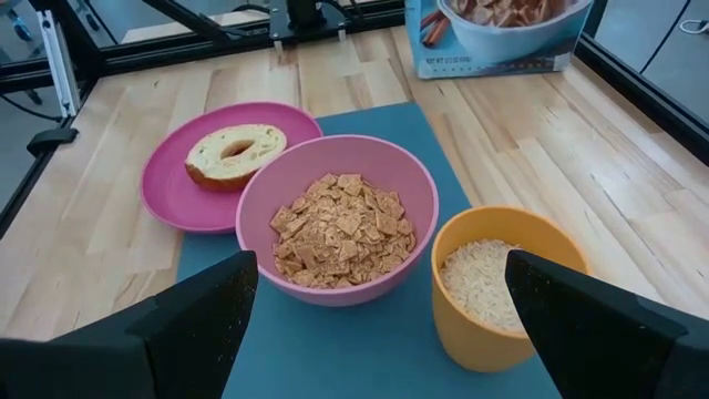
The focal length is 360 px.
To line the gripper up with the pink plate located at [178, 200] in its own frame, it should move 7.5 inches left and 2.8 inches down.
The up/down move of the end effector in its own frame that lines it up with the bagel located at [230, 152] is 1.2 inches down.
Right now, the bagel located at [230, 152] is 12.9 inches from the gripper tips.
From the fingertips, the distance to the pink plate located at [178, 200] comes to 12.8 inches.
